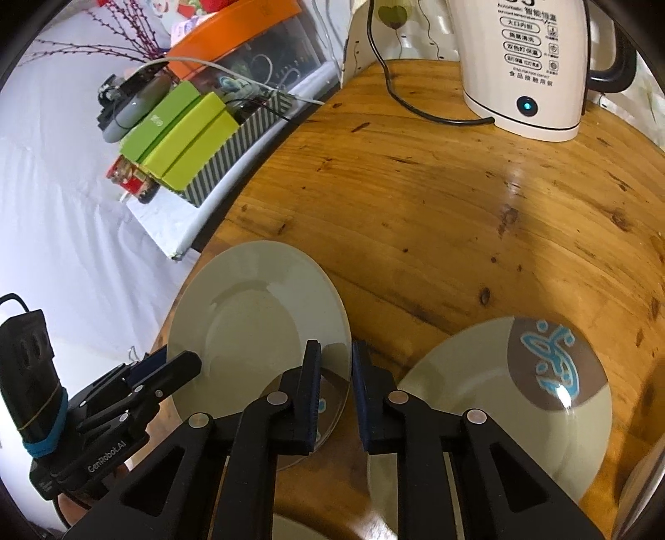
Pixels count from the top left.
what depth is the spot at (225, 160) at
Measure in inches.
12.4in
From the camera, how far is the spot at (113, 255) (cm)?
73.5cm
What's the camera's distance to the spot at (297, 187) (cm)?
24.2cm
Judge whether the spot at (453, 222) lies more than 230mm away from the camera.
no
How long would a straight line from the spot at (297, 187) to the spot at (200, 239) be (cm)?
19.7cm
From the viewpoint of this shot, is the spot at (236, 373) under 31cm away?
yes
